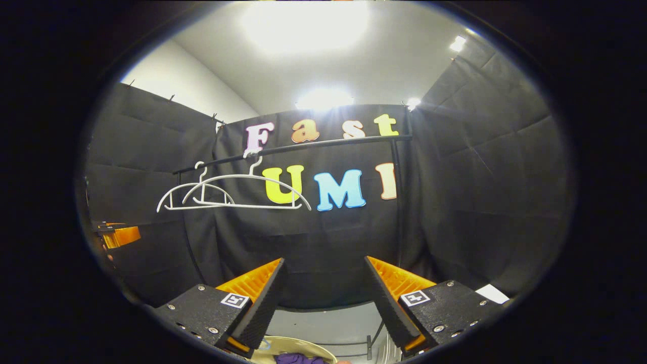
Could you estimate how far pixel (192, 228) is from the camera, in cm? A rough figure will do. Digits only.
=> 87
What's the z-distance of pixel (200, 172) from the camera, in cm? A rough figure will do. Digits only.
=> 107
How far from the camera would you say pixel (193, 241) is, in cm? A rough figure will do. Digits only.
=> 84
